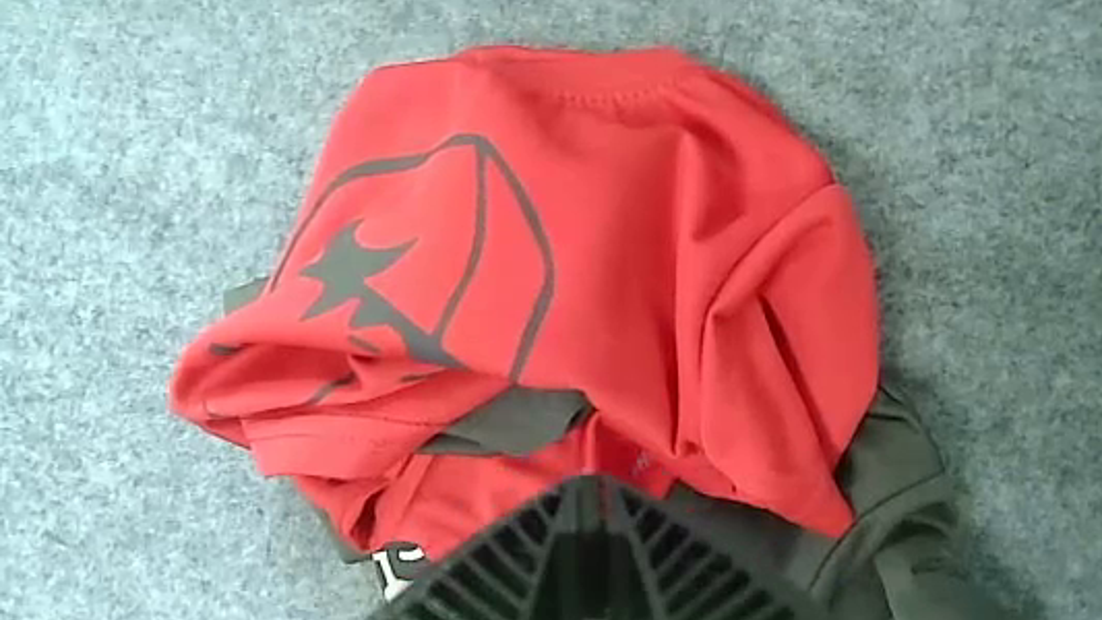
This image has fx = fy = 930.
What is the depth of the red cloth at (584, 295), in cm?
24.5
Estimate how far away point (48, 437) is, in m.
0.32
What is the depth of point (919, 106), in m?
0.30
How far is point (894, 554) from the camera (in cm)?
26.3
